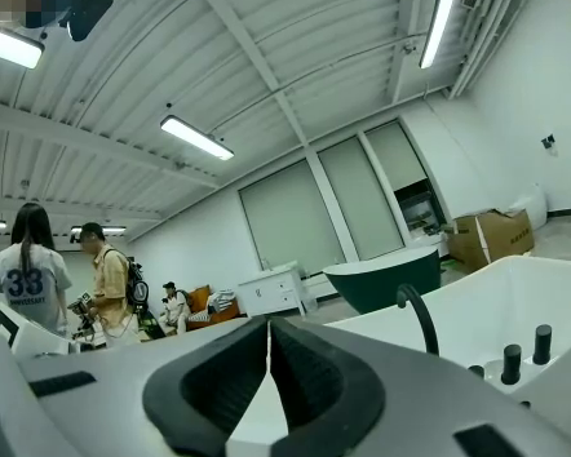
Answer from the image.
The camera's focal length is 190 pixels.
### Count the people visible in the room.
Three people

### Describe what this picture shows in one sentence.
A tilted wide-angle view from behind a dark gripper shows a white room with a ribbed ceiling, a white basin with a black faucet, a dark green tub, a white cabinet, a cardboard box and some people on the left.

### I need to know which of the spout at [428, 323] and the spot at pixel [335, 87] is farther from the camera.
Farther: the spot at pixel [335, 87]

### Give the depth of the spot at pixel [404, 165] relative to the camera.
3.10 m from the camera.

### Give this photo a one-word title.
Workspace

